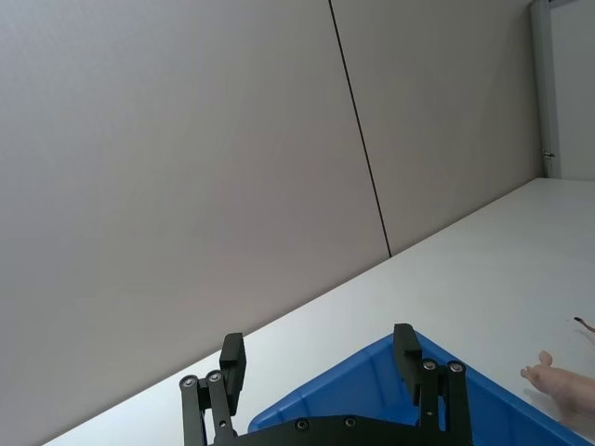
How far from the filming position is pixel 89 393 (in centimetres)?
46.5

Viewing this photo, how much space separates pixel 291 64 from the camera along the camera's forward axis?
0.522 meters

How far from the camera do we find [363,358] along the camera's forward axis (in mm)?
330

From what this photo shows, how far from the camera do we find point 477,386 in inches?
10.79

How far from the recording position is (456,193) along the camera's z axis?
2.289 feet

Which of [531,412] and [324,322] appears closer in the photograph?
[531,412]

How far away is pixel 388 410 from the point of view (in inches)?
13.64

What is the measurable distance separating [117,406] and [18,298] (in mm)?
181

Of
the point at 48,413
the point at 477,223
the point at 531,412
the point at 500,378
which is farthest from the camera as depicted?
the point at 477,223

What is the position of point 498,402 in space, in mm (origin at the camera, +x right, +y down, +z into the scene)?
(143, 132, 259)

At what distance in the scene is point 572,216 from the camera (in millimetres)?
594

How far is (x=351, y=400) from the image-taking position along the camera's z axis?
0.327m

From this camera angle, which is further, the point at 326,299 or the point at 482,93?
the point at 482,93

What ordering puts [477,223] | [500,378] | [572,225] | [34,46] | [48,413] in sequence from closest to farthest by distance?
1. [500,378]
2. [34,46]
3. [48,413]
4. [572,225]
5. [477,223]

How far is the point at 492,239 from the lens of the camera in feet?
1.990

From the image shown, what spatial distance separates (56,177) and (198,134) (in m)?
0.173

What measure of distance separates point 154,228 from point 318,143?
26.5 cm

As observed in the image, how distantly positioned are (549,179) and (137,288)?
800 millimetres

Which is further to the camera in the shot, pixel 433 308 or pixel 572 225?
pixel 572 225

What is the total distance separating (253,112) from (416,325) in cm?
35.7

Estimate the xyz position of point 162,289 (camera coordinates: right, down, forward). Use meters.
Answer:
(-0.183, 0.097, 0.489)

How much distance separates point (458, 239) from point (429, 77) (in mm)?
284

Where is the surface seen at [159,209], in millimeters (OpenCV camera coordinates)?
(-181, -10, 474)
